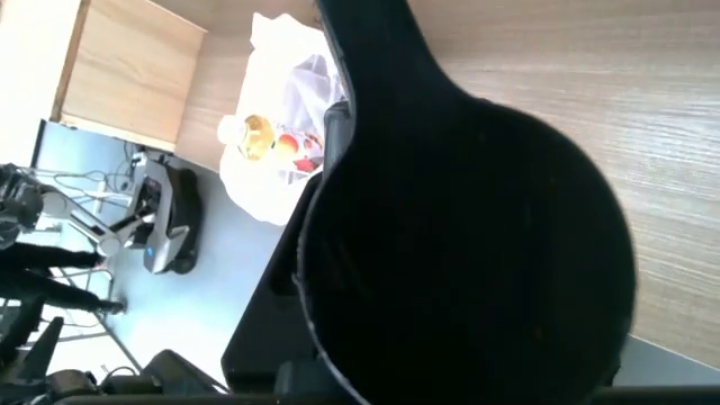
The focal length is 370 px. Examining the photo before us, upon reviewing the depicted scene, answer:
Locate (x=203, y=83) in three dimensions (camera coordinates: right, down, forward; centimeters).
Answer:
(-38.9, -28.6, 91.8)

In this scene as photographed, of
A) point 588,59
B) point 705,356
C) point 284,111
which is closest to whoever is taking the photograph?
point 705,356

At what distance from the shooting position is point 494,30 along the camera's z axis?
0.472 meters

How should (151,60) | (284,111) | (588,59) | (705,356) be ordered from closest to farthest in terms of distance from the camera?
1. (705,356)
2. (588,59)
3. (284,111)
4. (151,60)

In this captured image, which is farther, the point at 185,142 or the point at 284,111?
the point at 185,142

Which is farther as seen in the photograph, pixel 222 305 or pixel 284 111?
pixel 222 305

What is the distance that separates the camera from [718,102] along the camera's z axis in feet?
1.096

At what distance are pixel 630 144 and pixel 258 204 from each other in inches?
19.01

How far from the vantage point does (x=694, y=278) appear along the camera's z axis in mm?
329

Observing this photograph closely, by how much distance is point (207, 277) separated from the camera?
1.969 meters

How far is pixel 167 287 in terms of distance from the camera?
86.63 inches

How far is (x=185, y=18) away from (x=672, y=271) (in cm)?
102.3

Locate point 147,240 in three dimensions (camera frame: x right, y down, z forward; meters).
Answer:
(-1.196, 0.240, 2.076)

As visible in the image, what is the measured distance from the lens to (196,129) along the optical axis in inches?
35.70

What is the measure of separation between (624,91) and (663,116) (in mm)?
43

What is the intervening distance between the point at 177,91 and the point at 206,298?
1342 millimetres

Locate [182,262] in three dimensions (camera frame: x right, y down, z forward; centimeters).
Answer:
(-98.0, 36.1, 204.0)

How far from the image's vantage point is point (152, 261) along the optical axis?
78.94 inches

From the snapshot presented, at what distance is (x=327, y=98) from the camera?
61.9 centimetres

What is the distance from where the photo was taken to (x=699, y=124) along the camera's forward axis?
0.340 metres

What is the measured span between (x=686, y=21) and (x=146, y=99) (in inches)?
39.02

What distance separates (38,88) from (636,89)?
1.084 m

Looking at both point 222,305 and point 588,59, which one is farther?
point 222,305
